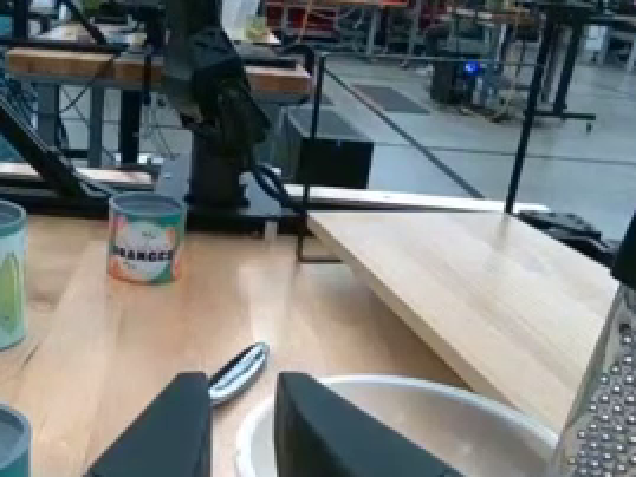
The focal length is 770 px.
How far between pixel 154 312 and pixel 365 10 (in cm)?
397.6

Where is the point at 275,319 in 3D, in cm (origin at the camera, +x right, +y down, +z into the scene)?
(-3.3, 6.1, 57.1)

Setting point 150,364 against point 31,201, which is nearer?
point 150,364

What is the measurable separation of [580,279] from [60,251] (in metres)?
0.414

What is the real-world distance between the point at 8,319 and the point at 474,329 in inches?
11.51

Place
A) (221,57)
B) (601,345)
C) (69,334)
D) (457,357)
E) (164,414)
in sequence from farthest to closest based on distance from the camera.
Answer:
(221,57), (69,334), (457,357), (601,345), (164,414)

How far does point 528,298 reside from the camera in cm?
55.3

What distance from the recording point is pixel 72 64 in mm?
1802

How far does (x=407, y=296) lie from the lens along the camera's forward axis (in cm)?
52.7

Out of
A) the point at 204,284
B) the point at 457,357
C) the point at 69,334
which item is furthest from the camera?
the point at 204,284

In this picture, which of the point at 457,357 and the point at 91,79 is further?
the point at 91,79

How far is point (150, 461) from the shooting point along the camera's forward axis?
2.83 inches

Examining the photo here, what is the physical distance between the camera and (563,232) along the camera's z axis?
0.808 metres

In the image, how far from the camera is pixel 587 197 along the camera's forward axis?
3.107 meters

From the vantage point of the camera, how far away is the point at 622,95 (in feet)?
15.930

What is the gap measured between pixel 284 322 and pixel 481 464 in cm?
21.2

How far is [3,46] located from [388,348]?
5.267 ft

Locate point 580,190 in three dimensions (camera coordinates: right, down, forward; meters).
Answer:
(0.978, -0.178, 3.172)

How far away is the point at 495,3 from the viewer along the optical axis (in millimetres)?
4175

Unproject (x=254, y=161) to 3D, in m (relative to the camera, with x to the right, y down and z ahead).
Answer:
(-0.065, -0.074, 0.750)

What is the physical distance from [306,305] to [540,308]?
167 millimetres

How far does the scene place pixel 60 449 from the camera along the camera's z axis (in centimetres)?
37.7
